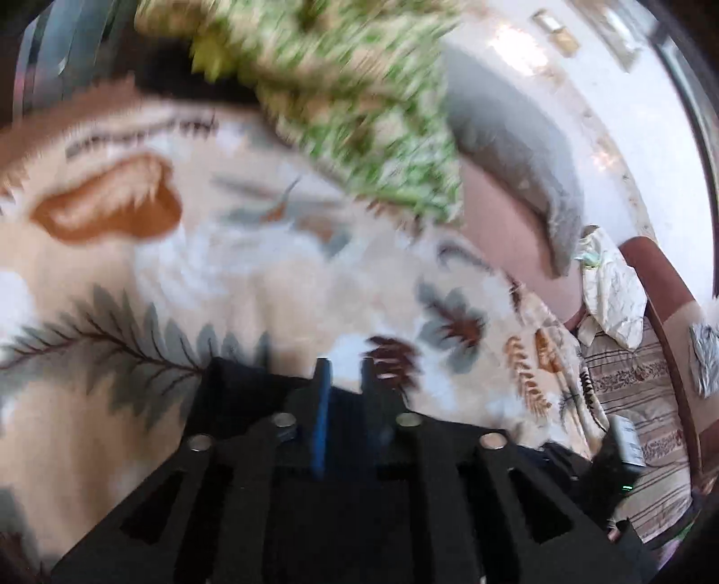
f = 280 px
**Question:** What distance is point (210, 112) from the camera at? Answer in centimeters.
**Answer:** Point (210, 112) sits 30.4cm from the camera.

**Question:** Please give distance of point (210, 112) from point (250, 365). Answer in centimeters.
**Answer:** Measured point to point, point (210, 112) and point (250, 365) are 37.1cm apart.

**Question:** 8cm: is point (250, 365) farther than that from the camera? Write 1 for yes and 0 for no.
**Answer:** 1

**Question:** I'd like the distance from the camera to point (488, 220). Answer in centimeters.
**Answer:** The estimated depth of point (488, 220) from the camera is 53.8cm.

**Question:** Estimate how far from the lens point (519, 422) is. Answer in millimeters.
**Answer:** The range from the camera to point (519, 422) is 280mm.

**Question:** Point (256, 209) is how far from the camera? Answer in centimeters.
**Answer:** The camera sees point (256, 209) at a depth of 24.0cm.

